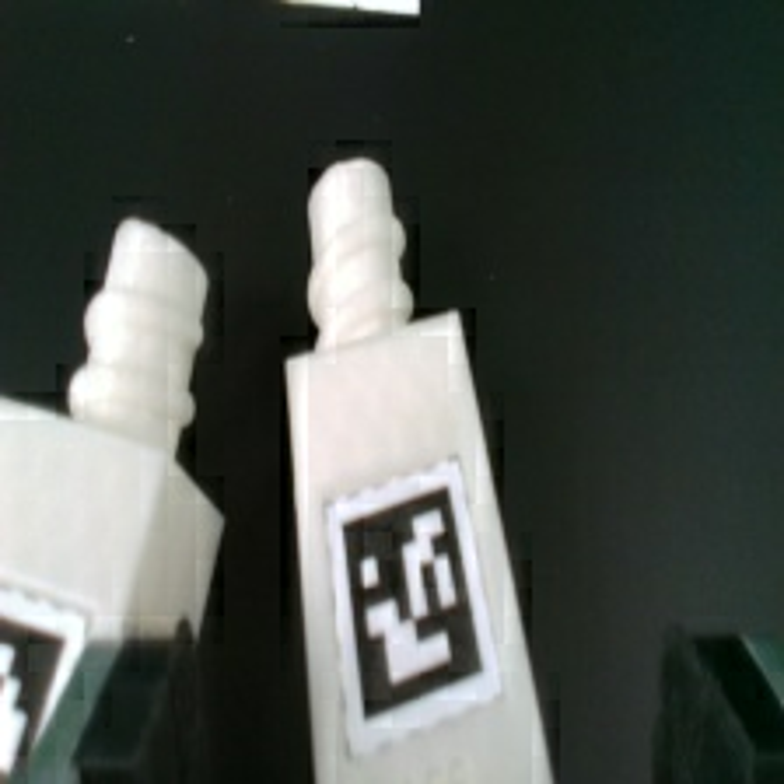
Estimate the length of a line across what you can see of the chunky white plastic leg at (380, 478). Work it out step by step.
Actual size ≈ 3.4 cm
Endpoints: (298, 487), (486, 468)
Apparent size = √((486 − 298)² + (487 − 468)²) = 189 px
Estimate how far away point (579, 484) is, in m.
0.140
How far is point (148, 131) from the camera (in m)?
0.174
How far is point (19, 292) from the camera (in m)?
0.152
